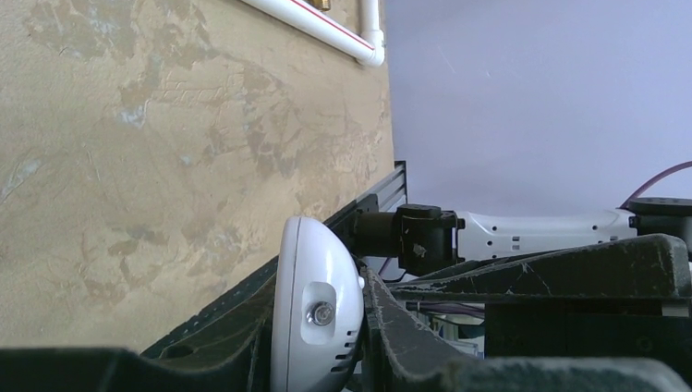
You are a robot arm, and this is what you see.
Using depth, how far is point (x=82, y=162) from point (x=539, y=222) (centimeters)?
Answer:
45.9
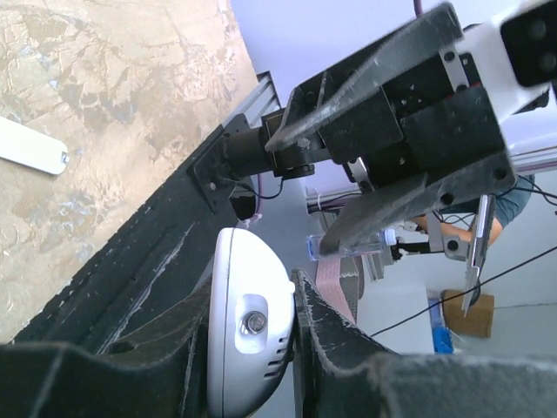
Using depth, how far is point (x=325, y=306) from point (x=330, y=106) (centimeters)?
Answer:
11.7
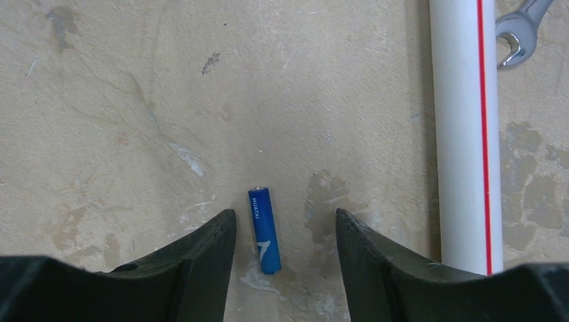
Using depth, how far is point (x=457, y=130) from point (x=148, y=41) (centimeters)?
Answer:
15.3
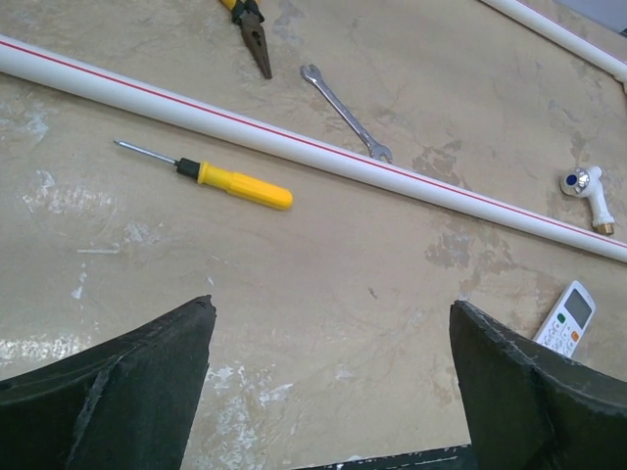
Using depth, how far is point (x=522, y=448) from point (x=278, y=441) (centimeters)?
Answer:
27.4
